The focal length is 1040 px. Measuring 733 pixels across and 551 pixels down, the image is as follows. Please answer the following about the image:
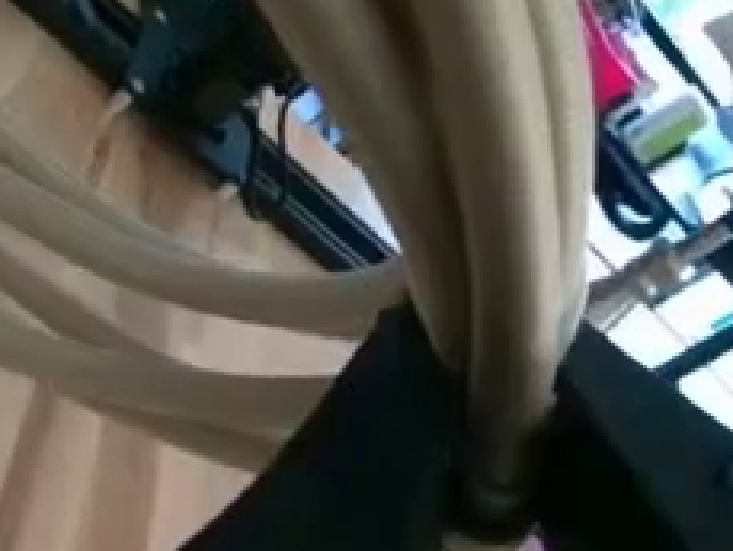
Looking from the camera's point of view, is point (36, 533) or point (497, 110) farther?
point (36, 533)

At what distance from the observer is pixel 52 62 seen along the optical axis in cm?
69.9

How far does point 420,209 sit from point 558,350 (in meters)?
0.018

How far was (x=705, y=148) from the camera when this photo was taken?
9.339 ft

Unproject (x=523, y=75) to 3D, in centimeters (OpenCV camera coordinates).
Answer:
(1.2, -1.6, 7.9)

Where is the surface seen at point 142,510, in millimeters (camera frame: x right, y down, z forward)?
(-116, 122, 560)

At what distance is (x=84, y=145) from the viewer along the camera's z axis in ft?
2.232

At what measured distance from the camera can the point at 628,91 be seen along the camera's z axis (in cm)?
250.1

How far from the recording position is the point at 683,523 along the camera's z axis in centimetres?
6.4

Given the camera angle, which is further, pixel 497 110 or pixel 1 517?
pixel 1 517

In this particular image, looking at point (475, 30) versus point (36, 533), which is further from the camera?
point (36, 533)

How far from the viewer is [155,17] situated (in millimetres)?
796

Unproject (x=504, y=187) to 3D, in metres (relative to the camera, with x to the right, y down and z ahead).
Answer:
(0.011, -0.007, 0.081)

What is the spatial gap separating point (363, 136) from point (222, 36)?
2.315 feet

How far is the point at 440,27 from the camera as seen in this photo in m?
0.077

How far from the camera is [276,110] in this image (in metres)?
0.900

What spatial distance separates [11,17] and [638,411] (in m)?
0.685

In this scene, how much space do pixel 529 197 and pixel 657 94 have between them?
2.733m

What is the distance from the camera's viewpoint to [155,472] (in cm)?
58.2

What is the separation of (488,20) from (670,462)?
3.4cm

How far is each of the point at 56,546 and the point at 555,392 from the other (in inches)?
18.19
